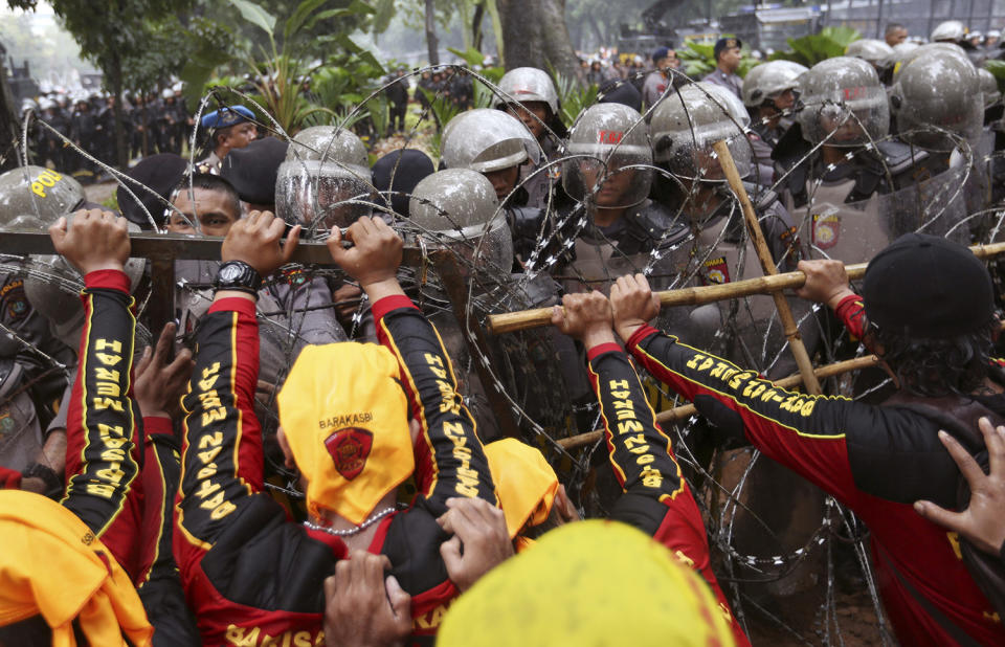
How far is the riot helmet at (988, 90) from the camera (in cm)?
578.9
